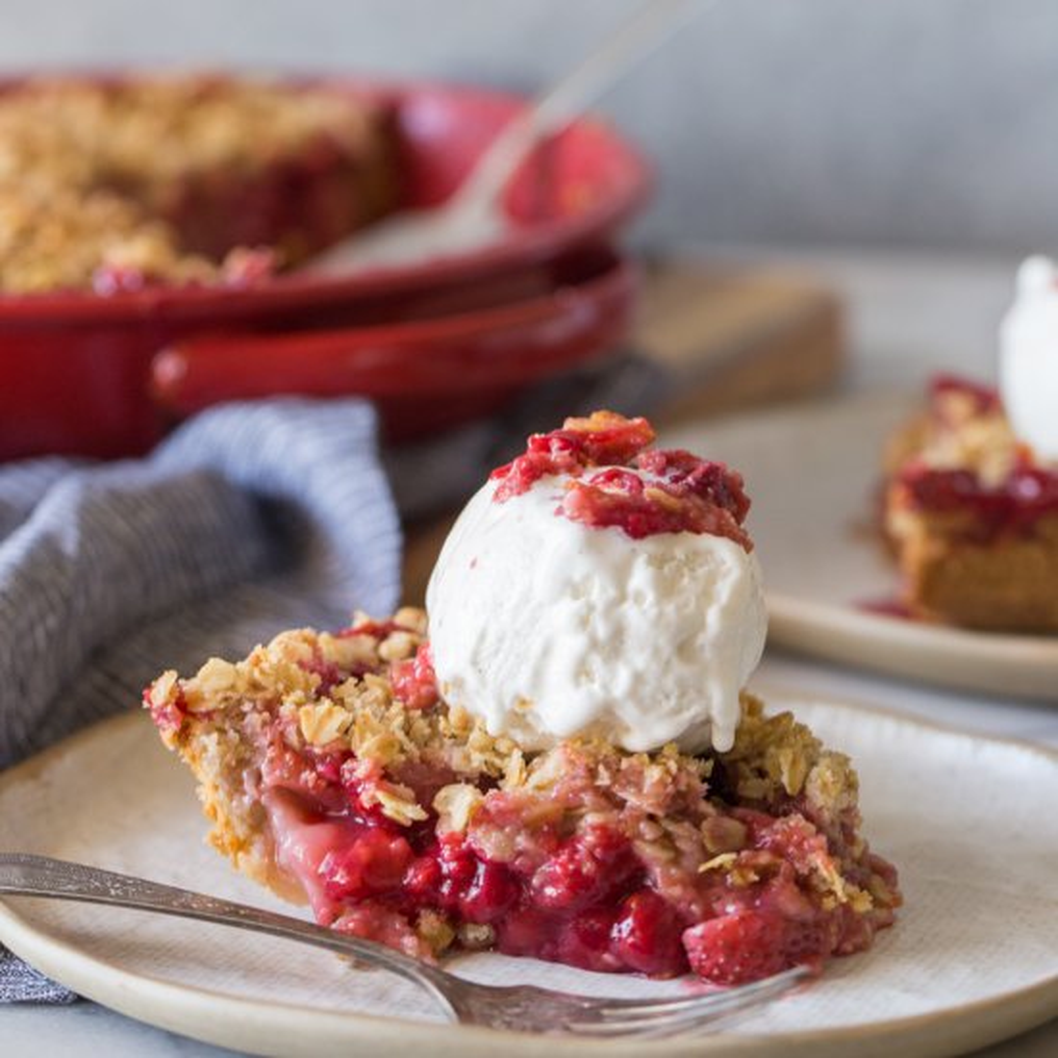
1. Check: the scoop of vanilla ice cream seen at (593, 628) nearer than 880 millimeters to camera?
yes
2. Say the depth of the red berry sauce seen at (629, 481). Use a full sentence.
The red berry sauce seen at (629, 481) has a depth from the camera of 503 millimeters.
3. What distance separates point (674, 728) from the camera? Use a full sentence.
The camera is separated from point (674, 728) by 498 millimeters.
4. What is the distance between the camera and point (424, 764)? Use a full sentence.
Looking through the camera, point (424, 764) is about 508 millimeters away.
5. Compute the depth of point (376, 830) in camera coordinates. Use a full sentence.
The camera's distance to point (376, 830) comes out to 502 millimeters.
